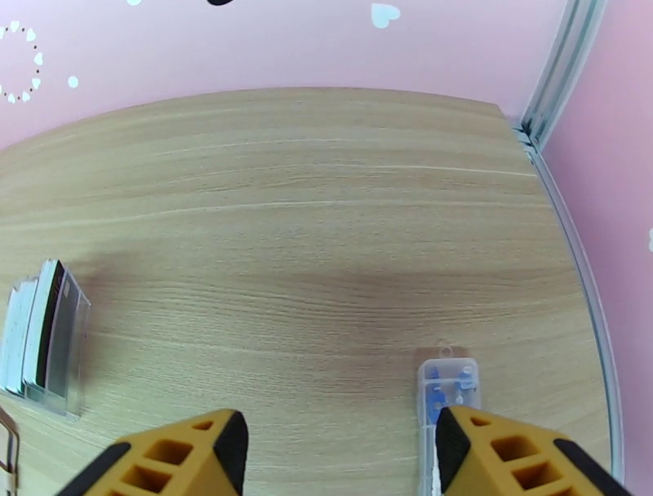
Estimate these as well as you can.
How far ahead along the tool axis is the small case located at (447, 381) from the TCP, in centimeters? Reply in plain English.
Answer:
About 8.5cm.
The gripper needs to line up with the small case located at (447, 381); what side-to-side move does that take, in centimeters? Reply in plain English.
Answer:
6.9cm to the right.
